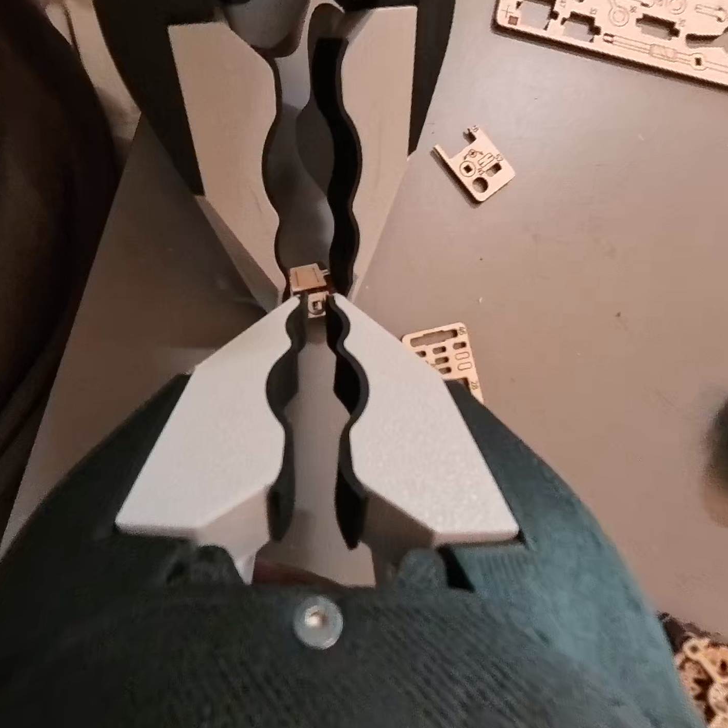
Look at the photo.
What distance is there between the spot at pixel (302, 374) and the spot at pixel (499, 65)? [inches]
6.6
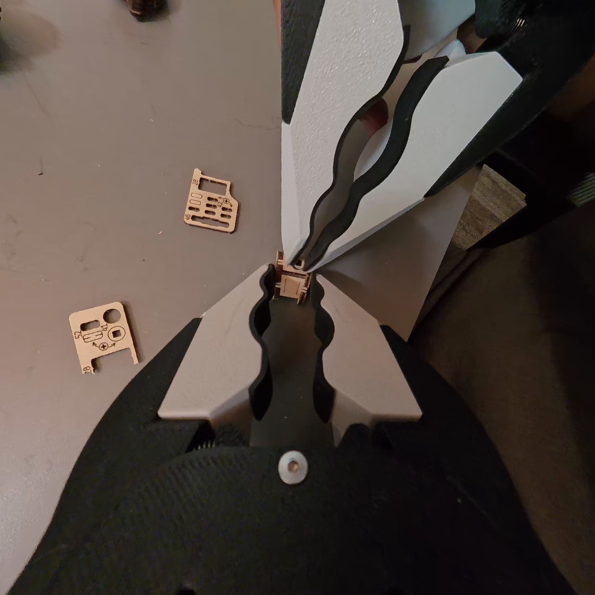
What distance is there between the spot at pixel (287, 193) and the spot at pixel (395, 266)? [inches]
4.4
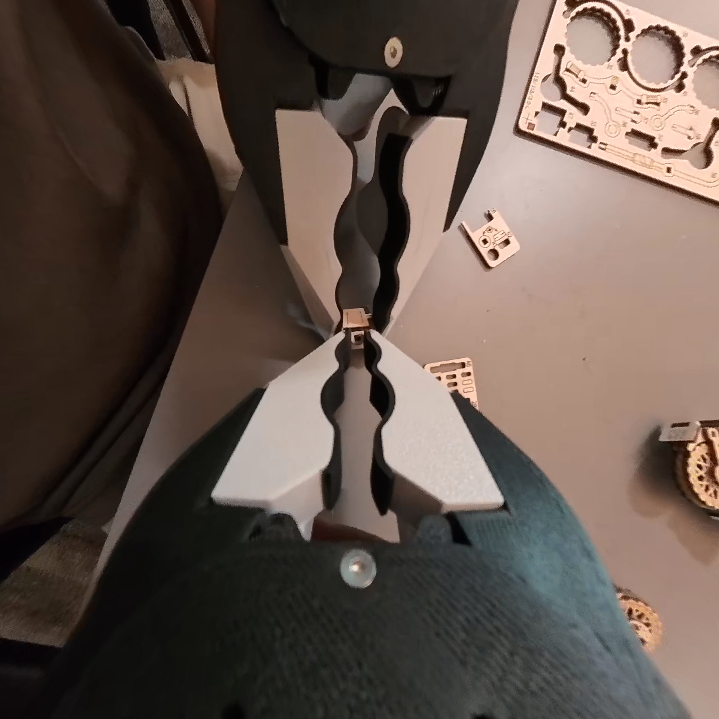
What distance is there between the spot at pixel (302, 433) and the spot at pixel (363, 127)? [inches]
5.4
